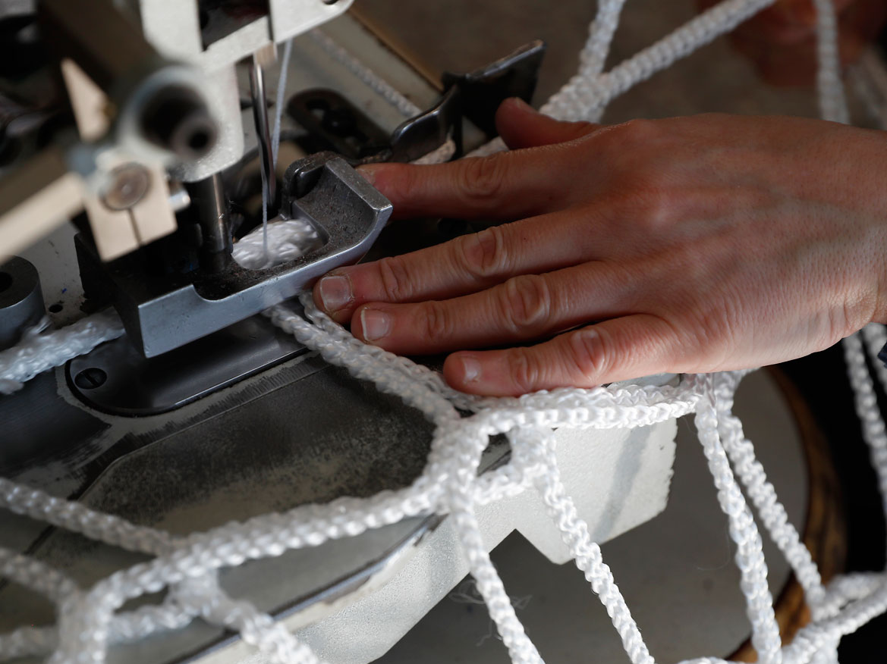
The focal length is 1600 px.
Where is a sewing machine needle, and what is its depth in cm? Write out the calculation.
Position in the image: (262, 117)
Endpoints: (258, 51), (272, 215)
Apparent size = √((272 - 258)² + (215 - 51)²) = 165 px
True size ≈ 4.3 cm
Distance = focal length × true size / apparent size = 1600 × 4.3 / 165 = 41.7 cm
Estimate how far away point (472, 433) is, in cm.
40.9
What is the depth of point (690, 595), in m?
0.510
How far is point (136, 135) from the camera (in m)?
0.350
